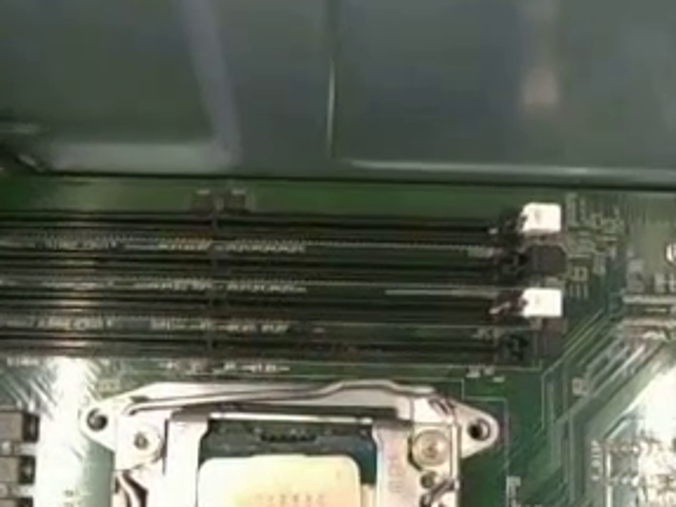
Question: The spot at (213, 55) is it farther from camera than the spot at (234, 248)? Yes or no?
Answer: No.

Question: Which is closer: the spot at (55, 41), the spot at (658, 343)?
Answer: spot at (55, 41)

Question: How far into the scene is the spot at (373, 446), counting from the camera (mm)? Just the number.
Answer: 226

